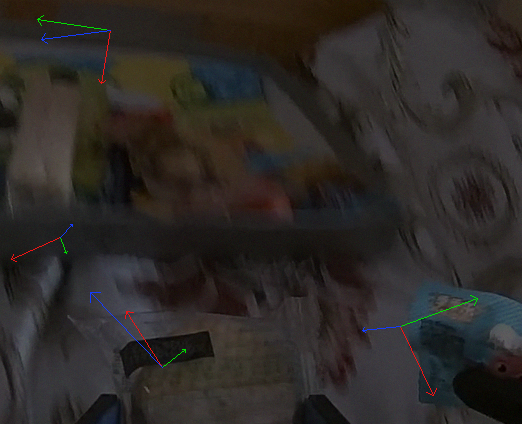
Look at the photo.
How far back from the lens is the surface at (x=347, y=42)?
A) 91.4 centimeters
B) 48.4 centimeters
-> B
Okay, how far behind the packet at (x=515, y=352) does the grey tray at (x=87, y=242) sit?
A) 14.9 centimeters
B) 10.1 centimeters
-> B
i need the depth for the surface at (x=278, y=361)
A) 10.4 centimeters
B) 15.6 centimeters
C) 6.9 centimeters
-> B
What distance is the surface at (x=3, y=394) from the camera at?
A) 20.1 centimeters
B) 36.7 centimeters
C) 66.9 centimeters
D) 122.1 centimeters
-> A
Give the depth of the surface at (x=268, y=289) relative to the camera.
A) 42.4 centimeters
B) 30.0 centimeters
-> B
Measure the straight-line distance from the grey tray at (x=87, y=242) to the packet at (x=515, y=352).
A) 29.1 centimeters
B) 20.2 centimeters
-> B
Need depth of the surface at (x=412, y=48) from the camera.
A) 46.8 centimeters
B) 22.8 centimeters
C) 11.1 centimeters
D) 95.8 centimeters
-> A
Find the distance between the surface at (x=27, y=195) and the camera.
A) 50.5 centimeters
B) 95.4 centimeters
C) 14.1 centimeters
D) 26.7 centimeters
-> D
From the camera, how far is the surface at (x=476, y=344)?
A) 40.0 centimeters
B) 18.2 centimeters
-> B
